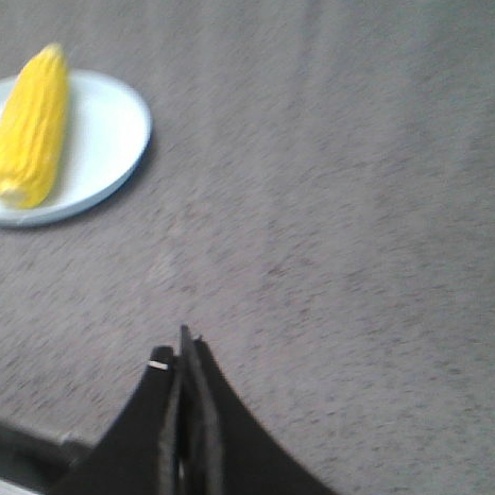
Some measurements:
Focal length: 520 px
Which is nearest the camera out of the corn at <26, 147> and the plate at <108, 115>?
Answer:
The corn.
